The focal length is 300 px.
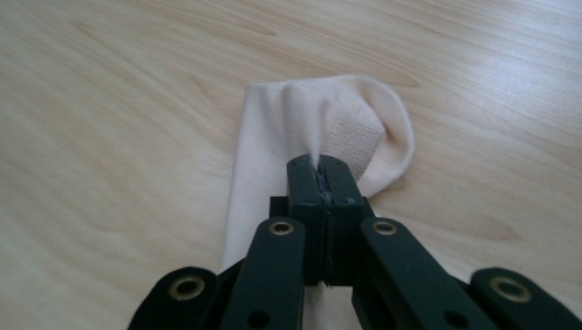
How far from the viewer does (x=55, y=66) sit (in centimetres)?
20.2

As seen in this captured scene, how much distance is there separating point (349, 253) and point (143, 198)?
0.11 meters

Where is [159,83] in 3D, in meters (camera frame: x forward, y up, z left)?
(0.187, 0.051, 0.082)

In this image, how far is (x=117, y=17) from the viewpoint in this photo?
0.22 meters

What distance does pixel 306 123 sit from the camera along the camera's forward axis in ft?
0.42

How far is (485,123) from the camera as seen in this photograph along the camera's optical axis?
157mm

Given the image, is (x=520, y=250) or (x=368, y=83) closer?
(x=520, y=250)

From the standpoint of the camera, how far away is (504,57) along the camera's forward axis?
0.585 feet

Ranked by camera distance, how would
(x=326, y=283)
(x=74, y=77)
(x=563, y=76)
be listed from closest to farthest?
(x=326, y=283) → (x=563, y=76) → (x=74, y=77)

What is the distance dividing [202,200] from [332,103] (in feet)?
0.25

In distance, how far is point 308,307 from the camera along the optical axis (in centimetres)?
11.4

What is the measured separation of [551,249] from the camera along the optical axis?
0.12 m

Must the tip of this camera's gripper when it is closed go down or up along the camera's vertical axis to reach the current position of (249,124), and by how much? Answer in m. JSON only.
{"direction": "up", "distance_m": 0.027}

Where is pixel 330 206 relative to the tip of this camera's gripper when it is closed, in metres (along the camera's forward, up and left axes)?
(-0.031, -0.005, -0.002)

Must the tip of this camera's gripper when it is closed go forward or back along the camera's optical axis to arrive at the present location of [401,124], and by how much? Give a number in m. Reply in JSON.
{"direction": "forward", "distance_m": 0.030}

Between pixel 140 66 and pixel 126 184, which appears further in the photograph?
pixel 140 66

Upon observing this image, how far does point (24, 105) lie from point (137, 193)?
0.360ft

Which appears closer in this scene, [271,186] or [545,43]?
[271,186]

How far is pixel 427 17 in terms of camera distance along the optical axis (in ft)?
0.66

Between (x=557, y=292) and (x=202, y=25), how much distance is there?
0.24 meters

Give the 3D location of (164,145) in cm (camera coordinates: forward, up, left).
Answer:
(16.4, 1.1, 6.9)

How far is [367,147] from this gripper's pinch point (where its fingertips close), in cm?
3.1

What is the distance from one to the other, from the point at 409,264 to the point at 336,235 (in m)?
0.02

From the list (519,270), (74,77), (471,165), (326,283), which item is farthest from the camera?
(74,77)

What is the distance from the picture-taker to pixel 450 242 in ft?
0.42

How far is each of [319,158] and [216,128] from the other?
7.3 centimetres

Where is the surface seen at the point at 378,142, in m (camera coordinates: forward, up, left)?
(0.128, 0.010, -0.038)
